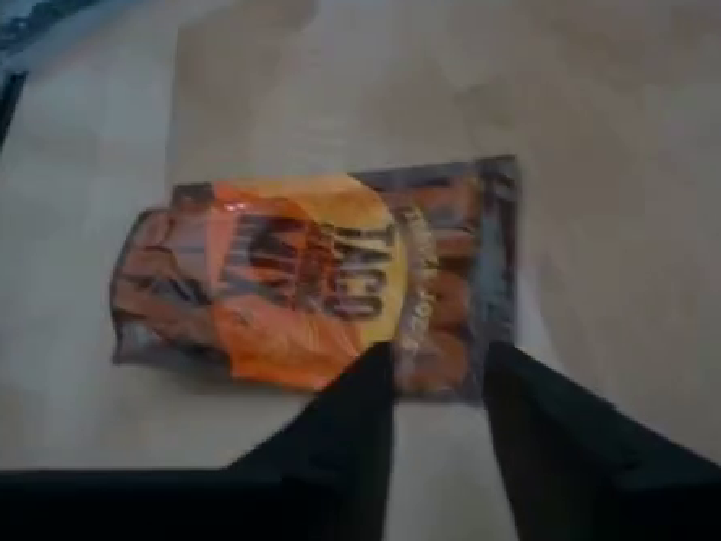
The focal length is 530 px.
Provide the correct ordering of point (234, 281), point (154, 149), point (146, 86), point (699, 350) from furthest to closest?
1. point (146, 86)
2. point (154, 149)
3. point (234, 281)
4. point (699, 350)

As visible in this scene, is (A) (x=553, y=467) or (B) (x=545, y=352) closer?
(A) (x=553, y=467)

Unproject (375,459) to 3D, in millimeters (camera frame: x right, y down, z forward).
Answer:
(2, 25, 69)

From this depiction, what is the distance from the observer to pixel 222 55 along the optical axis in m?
0.274

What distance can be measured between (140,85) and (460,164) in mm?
200

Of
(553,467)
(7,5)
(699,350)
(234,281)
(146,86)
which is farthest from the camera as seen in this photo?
(7,5)

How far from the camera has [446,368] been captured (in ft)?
0.469

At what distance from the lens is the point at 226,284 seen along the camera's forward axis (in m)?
0.164

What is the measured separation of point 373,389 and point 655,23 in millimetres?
174

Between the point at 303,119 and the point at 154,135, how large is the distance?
0.084m

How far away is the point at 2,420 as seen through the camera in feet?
0.661

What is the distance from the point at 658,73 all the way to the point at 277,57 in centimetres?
16.7

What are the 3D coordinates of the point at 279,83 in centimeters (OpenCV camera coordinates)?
(-3.7, -8.5, 24.3)

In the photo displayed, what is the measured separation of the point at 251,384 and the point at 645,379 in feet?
0.368

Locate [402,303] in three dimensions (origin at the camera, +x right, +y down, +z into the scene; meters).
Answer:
(0.013, 0.010, 0.156)

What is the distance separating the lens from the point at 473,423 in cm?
13.5

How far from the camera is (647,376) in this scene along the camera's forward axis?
0.124 m

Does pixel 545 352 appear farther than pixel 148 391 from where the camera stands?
No

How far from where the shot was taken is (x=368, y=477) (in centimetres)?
6.6

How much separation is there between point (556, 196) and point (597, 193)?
0.038 ft

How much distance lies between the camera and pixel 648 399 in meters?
0.122

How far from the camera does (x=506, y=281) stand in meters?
0.151

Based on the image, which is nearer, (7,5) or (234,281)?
(234,281)
